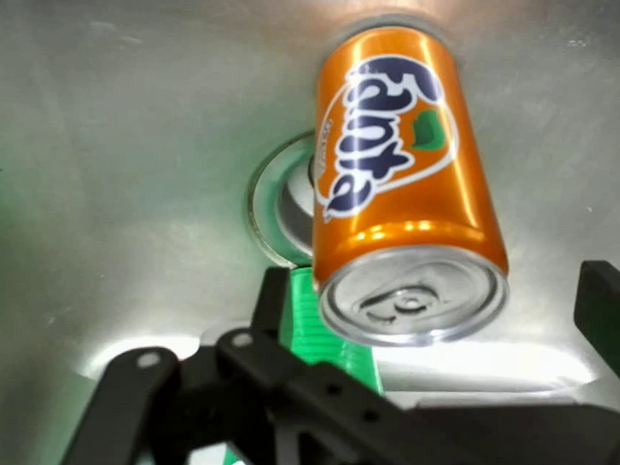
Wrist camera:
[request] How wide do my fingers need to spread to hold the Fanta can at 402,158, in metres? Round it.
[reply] 0.05 m
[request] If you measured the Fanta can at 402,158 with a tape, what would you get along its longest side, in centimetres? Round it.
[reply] 11 cm
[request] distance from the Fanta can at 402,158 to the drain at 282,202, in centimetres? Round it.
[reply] 14 cm
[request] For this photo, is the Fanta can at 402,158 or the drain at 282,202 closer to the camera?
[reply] the Fanta can
